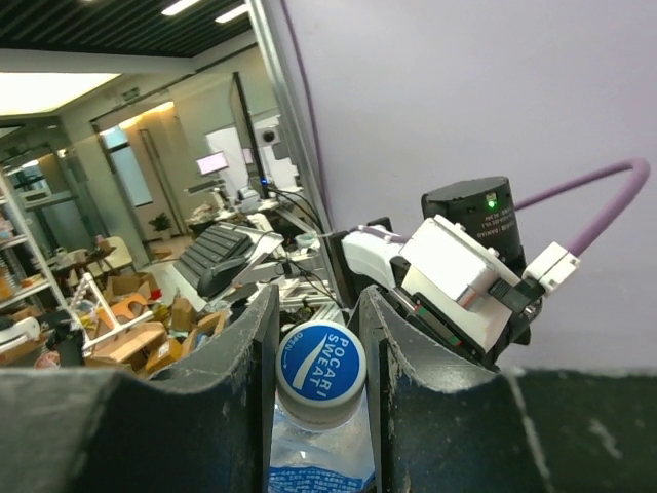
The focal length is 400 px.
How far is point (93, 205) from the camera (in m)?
5.636
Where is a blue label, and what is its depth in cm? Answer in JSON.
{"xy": [320, 362], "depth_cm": 12.2}
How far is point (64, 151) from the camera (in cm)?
546.7
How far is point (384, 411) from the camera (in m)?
0.090
